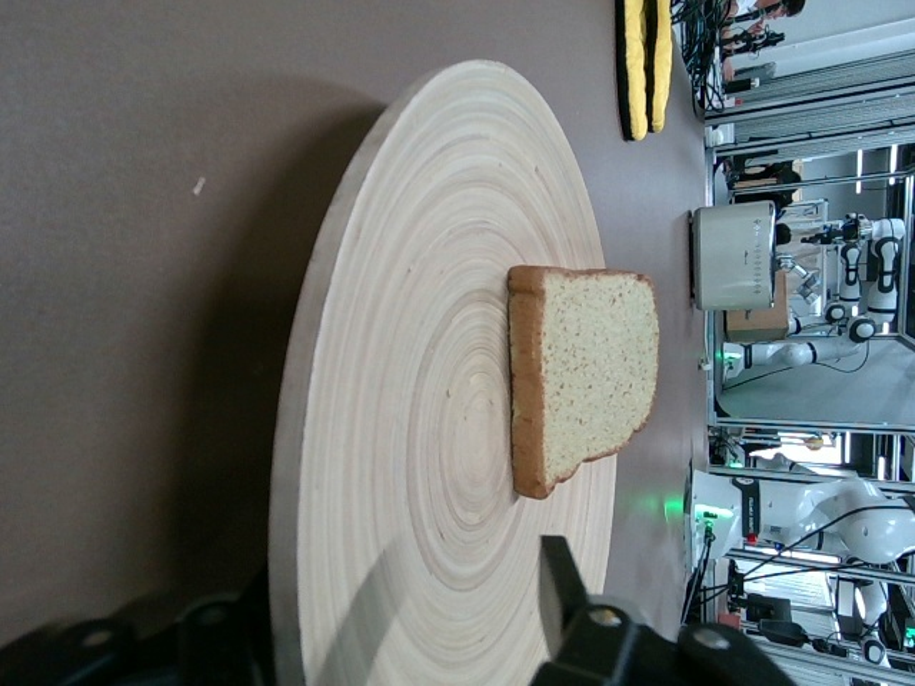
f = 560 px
Along the direction of approach, how far does the bread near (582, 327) lie ahead of the tips?
a. 0.26 m
b. 0.13 m
c. 0.07 m
d. 0.04 m
b
Shift the hand to face the bread: how much over and up or down?
a. 0.07 m right; 0.06 m up
b. 0.07 m left; 0.06 m up
c. 0.07 m left; 0.06 m down
d. 0.07 m right; 0.06 m down
a
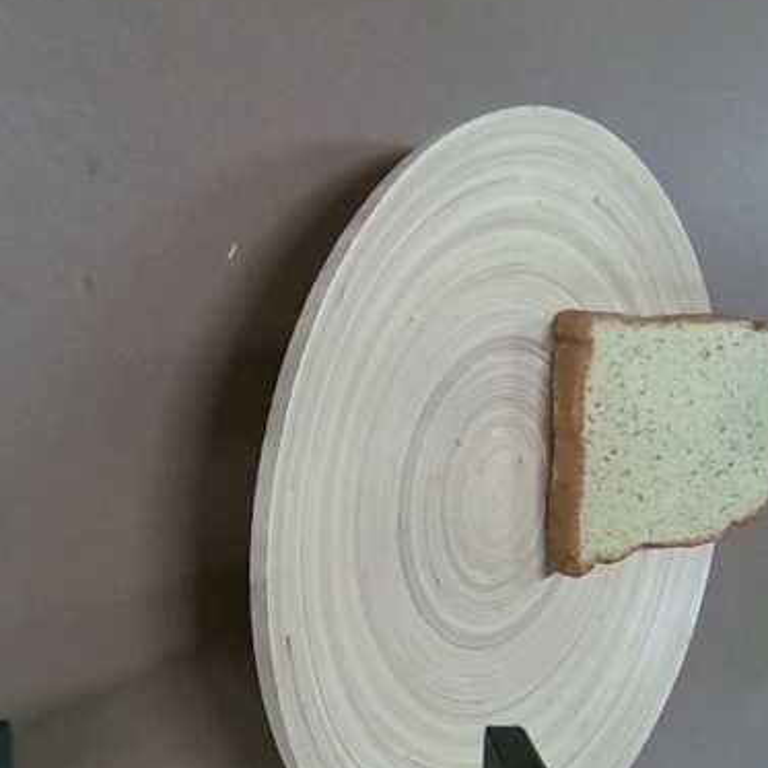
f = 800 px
Along the direction of approach, how far does the untouched plate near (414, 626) lie ahead of the tips?
a. 0.07 m
b. 0.02 m
c. 0.13 m
d. 0.04 m
c
Shift the hand to face the bread near (672, 408): how much over and up or down?
a. 0.18 m right; 0.06 m down
b. 0.18 m left; 0.06 m up
c. 0.18 m right; 0.06 m up
d. 0.18 m left; 0.06 m down
c
